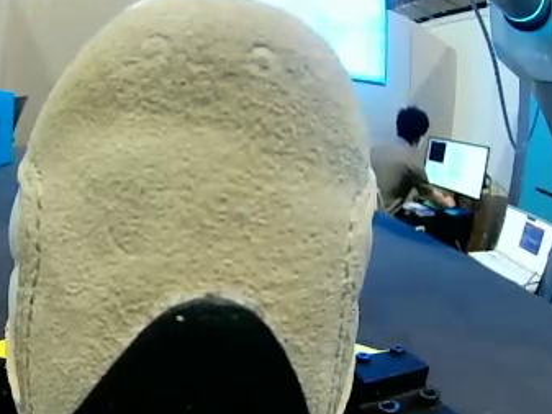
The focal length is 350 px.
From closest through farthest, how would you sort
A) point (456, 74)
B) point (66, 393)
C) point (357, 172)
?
point (66, 393) < point (357, 172) < point (456, 74)

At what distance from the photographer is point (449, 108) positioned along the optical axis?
2.683 meters

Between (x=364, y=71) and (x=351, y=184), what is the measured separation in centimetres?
174.7

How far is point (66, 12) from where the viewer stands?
1.804 metres

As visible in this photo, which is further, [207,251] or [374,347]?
[374,347]

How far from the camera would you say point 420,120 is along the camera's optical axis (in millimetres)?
2079

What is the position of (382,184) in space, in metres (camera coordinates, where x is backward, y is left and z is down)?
(-1.976, -0.635, -0.128)

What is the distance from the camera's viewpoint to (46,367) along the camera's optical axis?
55 mm

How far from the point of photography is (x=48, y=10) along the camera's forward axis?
177.4 cm

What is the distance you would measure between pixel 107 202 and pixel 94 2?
2.526 m

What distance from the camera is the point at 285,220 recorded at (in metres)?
0.070

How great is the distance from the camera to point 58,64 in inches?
74.99

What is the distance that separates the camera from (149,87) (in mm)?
63

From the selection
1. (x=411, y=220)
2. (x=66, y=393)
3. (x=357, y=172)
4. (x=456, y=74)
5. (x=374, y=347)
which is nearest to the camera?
(x=66, y=393)

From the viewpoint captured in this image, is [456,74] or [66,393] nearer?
[66,393]

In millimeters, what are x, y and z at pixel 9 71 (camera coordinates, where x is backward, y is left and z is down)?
(-1860, 1913, -1050)

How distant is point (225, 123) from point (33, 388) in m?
0.071

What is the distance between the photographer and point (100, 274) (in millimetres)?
59

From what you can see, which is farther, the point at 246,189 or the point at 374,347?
the point at 374,347

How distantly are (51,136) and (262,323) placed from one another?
0.192ft

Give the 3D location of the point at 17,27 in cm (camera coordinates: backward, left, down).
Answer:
(-176.6, 180.7, -138.0)

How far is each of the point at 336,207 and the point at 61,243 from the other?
5.8 centimetres

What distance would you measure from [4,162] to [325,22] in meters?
1.657
